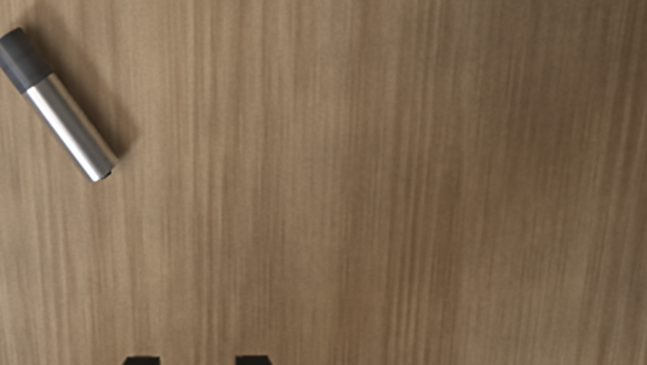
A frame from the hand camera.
> What's farther from the viewpoint: pixel <57, 77> or pixel <570, 111>? Tell me briefly.
Pixel <570, 111> is farther.
> Answer this for the image: pixel <516, 362> closer to the camera than pixel <277, 130>? Return a boolean.
False
> For this image, determine the depth of the battery at <53, 104>. In m, please. Tell me briefly.
It's about 0.176 m away.
> Tell me the distance between pixel <96, 345> and pixel <57, 77>. In m, please. Tell me briefly.
0.083 m or so.
